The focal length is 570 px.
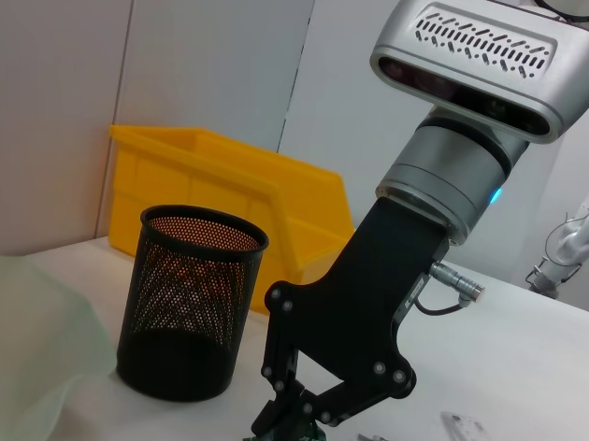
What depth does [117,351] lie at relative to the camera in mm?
380

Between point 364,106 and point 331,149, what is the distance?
0.083 metres

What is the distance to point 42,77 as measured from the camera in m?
0.469

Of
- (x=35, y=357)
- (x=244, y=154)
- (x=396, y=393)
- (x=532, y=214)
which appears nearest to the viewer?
(x=396, y=393)

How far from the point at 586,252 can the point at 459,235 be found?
5.802 feet

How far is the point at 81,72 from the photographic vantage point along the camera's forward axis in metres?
0.505

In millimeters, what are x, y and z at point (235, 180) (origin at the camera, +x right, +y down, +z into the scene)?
(-51, -34, 483)

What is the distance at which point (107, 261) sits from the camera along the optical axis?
54.3cm

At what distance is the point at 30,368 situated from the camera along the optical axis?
0.329 metres

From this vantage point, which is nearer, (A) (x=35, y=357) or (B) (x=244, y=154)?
(A) (x=35, y=357)

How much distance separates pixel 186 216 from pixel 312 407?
182mm

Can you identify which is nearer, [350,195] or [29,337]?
[29,337]

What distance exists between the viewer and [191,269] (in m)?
0.335

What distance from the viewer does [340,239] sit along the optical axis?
58.5cm

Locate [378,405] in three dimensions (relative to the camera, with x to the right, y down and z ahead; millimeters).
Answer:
(60, 134, 414)

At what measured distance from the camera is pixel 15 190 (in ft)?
1.584

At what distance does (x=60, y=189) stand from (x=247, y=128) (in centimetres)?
34.3

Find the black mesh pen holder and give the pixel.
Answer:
(186, 305)
